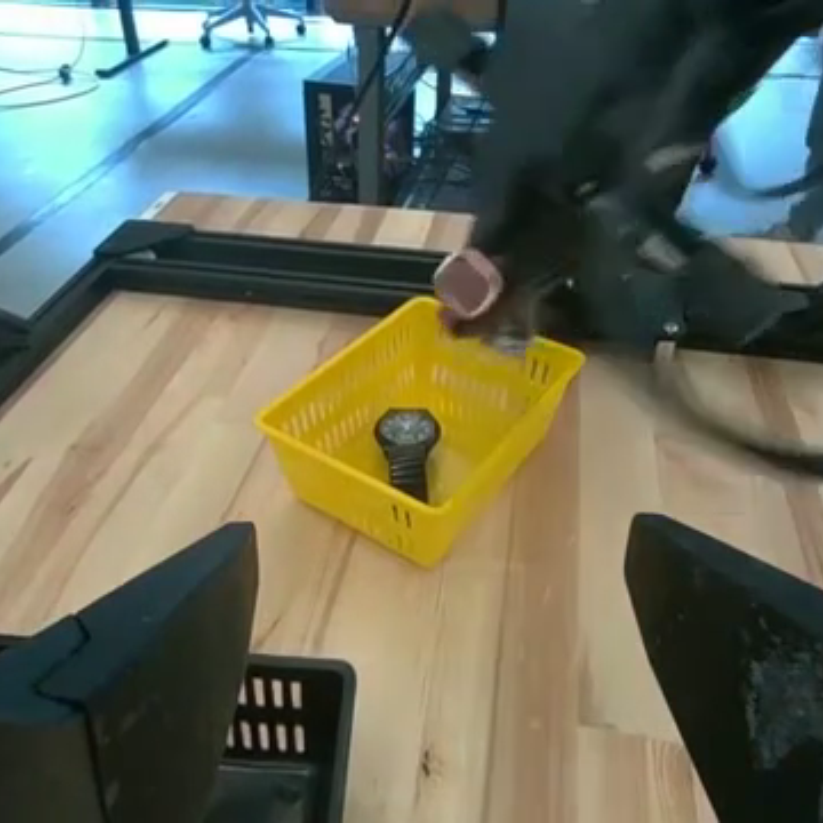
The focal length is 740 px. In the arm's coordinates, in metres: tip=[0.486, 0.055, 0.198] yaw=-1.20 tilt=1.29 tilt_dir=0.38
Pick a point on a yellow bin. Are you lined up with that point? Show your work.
Yellow bin: at (408, 366)
Going straight down, the gripper lands: below the image
Offset right in the image ≈ 0.000 m
Offset up in the image ≈ 0.313 m
Image right, in the arm's axes = (cos(yaw), sin(yaw)) = (cos(-1.20), sin(-1.20)) = (0.362, -0.932)
Image up, in the arm's axes = (-sin(yaw), cos(yaw)) = (0.932, 0.362)
Move = offset right × image right + offset up × image up = 0.000 × (0.362, -0.932) + 0.313 × (0.932, 0.362) = (0.292, 0.113) m
Goal = tip + move = (0.486, 0.055) + (0.292, 0.113) = (0.778, 0.168) m
Distance to move = √(0.292² + 0.113²) = 0.313 m
Lined up (within 0.02 m)? 0.313 ≥ 0.02, so no
